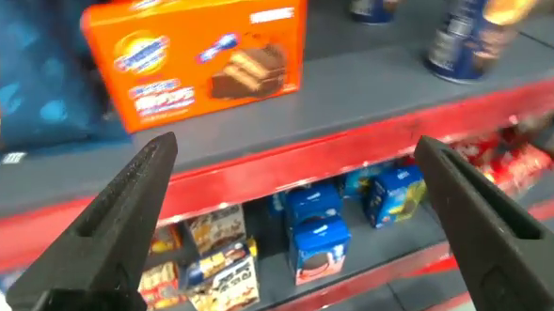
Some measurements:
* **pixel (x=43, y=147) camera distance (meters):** 0.25
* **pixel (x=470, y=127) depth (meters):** 0.36
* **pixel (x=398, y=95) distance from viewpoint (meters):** 0.34
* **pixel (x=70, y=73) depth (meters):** 0.24
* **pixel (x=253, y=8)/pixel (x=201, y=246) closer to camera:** pixel (x=253, y=8)
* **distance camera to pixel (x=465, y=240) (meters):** 0.09
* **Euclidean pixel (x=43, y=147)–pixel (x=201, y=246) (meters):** 0.38
